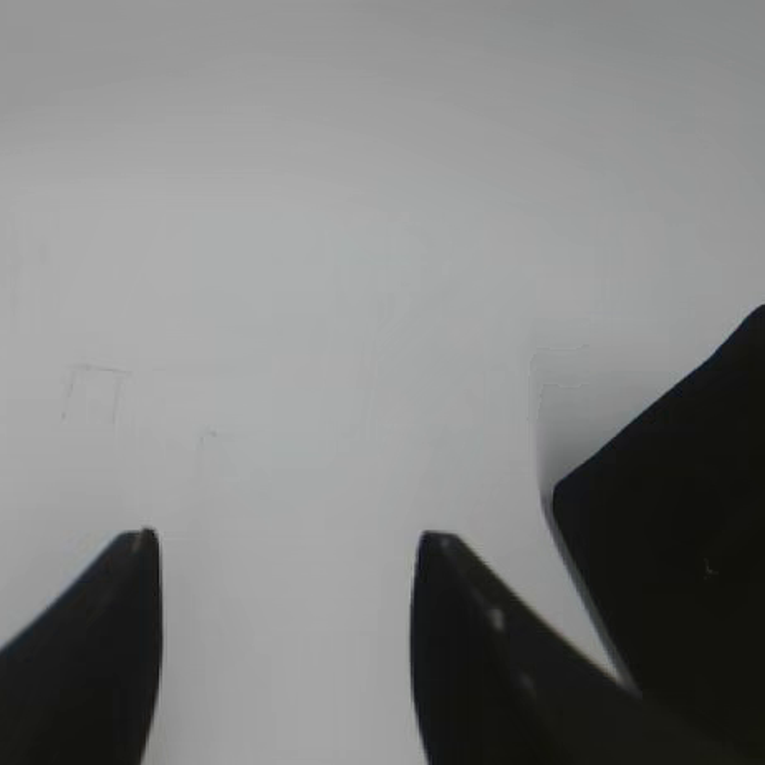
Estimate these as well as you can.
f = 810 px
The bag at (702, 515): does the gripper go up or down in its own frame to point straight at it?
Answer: Down.
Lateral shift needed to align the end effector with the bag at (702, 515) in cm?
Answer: 14.7 centimetres right.
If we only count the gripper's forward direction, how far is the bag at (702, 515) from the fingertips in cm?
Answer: 15.3 centimetres.
